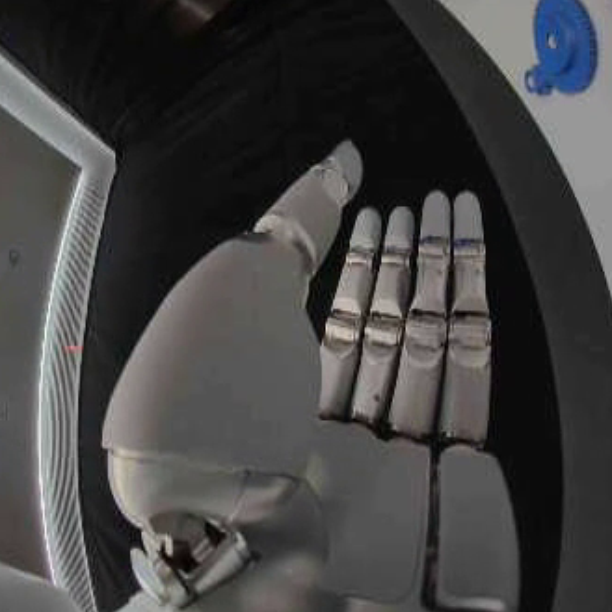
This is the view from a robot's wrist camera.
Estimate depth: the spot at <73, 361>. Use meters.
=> 1.055 meters.
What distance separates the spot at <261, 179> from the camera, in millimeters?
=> 759 millimeters.
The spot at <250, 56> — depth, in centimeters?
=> 93.4 centimeters.
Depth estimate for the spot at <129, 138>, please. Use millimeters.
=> 1350 millimeters.
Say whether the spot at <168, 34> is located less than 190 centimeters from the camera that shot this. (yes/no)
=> Yes.
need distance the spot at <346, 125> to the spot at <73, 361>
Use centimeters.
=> 164.6 centimeters.
